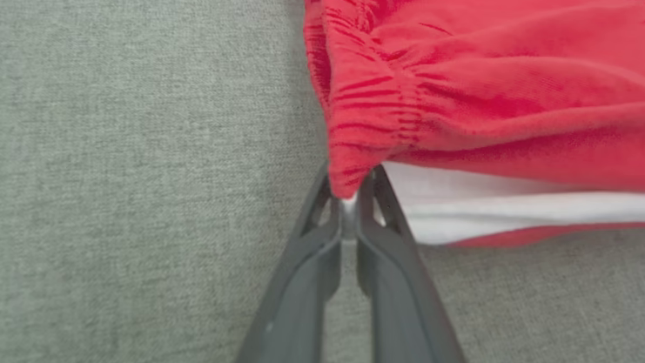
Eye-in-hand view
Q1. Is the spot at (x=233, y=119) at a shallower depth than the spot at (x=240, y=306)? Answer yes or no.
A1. No.

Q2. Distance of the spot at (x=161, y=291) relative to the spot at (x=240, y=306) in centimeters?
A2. 2.1

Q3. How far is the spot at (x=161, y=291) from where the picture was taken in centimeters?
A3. 12.1

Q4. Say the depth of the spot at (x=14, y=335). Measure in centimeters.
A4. 11.0

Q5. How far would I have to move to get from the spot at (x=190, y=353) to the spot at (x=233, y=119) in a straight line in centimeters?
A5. 7.2

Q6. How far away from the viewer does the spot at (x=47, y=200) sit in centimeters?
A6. 12.5

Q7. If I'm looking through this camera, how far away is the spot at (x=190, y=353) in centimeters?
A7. 11.6

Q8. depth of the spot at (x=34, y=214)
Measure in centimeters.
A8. 12.3

